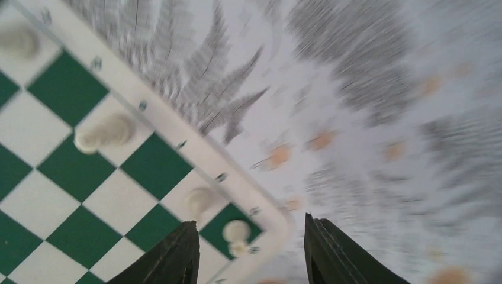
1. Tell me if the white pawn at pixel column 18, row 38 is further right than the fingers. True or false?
False.
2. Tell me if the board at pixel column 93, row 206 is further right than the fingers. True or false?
False.
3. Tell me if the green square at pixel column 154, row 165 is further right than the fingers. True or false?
False.
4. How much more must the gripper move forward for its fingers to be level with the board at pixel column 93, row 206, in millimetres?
67 millimetres.
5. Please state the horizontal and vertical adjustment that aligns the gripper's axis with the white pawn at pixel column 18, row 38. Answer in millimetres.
146 millimetres to the left / 64 millimetres up.
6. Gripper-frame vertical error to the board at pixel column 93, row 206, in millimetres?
44 millimetres down.
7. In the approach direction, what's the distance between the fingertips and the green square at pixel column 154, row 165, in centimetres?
8.1 centimetres.
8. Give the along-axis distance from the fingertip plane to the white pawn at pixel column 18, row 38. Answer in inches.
3.5 inches.
